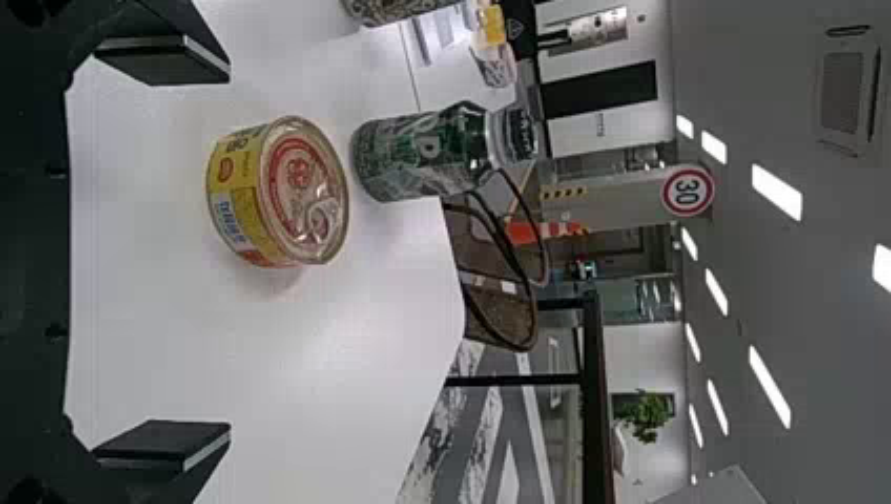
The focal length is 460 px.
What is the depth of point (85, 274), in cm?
15.5
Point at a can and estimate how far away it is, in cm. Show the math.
Location: (276, 179)
Opposite edges: (260, 127), (295, 266)
Span in the image = sqrt((295 - 260)^2 + (266 - 127)^2) = 143 px
Physical span ≈ 6.7 cm
Depth = focal length * physical span / span in the image = 460 * 6.7 / 143 = 21.6 cm
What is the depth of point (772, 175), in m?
4.100
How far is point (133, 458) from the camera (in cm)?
11.5
